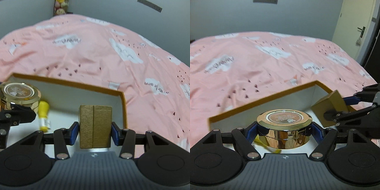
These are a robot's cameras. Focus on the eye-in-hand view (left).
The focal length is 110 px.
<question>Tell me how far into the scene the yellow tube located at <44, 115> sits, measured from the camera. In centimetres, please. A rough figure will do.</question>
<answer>27 centimetres</answer>
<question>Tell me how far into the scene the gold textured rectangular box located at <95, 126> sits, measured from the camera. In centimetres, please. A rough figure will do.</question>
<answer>12 centimetres</answer>
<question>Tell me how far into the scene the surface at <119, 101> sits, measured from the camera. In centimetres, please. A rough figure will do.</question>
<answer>26 centimetres</answer>
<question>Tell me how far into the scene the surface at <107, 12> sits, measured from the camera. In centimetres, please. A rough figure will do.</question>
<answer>149 centimetres</answer>
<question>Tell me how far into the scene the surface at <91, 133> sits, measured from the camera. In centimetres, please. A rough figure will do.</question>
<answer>12 centimetres</answer>
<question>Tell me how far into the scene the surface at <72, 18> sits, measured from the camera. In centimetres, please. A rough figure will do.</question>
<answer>86 centimetres</answer>
